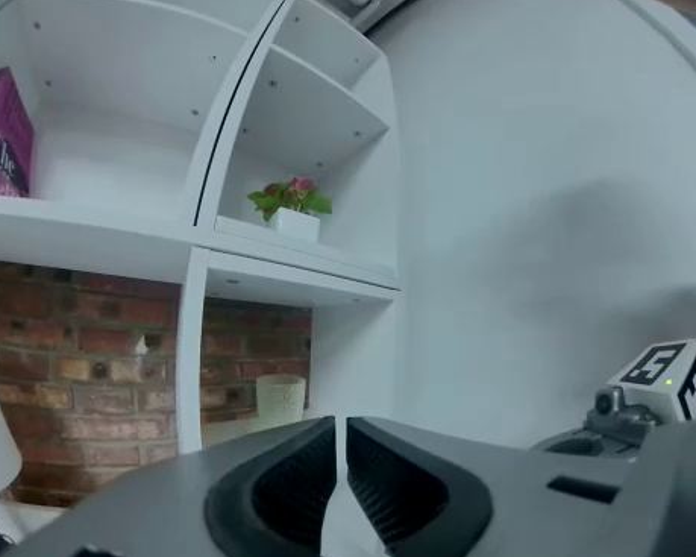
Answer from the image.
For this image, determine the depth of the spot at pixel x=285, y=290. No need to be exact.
29 centimetres.
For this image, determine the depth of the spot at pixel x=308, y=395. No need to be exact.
46 centimetres.
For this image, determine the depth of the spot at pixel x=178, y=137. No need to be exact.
36 centimetres.
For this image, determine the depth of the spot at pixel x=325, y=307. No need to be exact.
46 centimetres.
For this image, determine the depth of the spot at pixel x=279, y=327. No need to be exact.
53 centimetres.
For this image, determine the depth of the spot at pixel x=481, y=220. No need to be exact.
30 centimetres.
